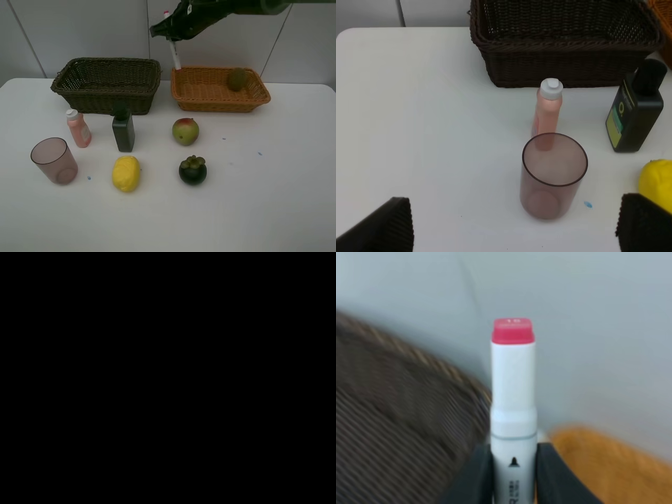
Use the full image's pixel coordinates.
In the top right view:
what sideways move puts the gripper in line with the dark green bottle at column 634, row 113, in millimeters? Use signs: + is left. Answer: -158
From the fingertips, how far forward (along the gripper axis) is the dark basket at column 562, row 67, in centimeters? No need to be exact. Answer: 42
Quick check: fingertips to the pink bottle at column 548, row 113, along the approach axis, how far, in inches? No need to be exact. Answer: 11
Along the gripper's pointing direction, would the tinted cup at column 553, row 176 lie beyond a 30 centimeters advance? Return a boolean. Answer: False
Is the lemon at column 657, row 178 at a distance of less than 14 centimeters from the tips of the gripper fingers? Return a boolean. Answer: False
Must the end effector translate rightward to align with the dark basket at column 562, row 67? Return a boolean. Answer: True
